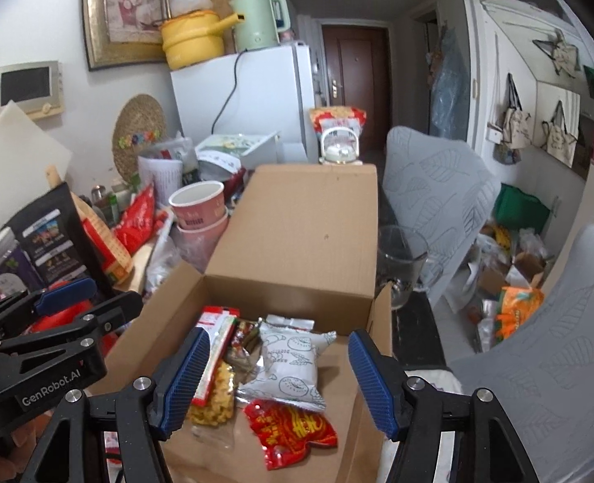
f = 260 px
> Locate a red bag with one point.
(293, 432)
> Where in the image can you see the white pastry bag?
(288, 370)
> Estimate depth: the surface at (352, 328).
324 millimeters.
